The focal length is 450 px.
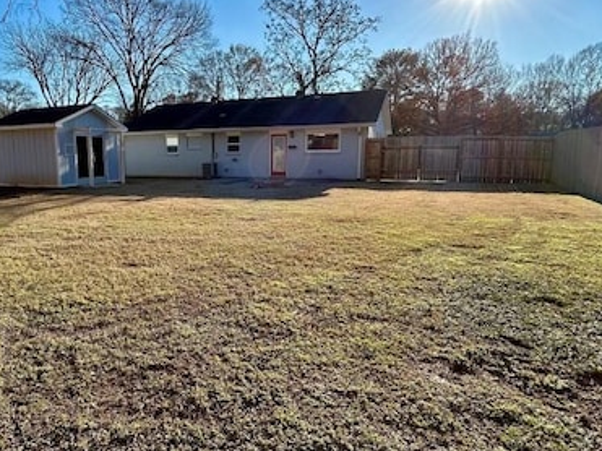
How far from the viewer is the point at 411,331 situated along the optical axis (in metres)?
3.50

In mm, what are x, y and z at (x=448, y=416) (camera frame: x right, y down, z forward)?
(705, 948, 2441)

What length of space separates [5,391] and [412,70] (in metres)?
31.6

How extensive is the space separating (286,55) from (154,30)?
8758mm

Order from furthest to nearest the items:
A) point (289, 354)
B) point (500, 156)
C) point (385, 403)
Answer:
point (500, 156)
point (289, 354)
point (385, 403)

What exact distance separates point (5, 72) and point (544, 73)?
38588mm

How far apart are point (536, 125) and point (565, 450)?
34567 mm

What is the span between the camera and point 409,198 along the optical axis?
12.6 meters

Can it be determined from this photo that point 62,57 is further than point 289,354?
Yes

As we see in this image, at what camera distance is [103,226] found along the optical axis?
7.44 m

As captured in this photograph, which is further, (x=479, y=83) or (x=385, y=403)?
(x=479, y=83)

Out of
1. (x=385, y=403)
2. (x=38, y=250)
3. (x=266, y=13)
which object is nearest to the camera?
(x=385, y=403)

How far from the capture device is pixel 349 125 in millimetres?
17489

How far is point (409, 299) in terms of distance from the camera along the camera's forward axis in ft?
13.8

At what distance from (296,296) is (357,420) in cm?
190

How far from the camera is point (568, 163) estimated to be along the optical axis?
52.2ft

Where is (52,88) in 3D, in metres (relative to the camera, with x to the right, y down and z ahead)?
(-19.45, -10.79, 32.18)

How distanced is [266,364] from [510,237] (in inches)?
218

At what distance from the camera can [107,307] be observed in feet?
12.0

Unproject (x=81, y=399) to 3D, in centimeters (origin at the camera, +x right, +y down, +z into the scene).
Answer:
(-119, 95, 228)

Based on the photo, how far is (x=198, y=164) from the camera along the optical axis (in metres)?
20.0

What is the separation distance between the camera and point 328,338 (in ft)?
10.8

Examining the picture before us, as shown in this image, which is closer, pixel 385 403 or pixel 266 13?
pixel 385 403
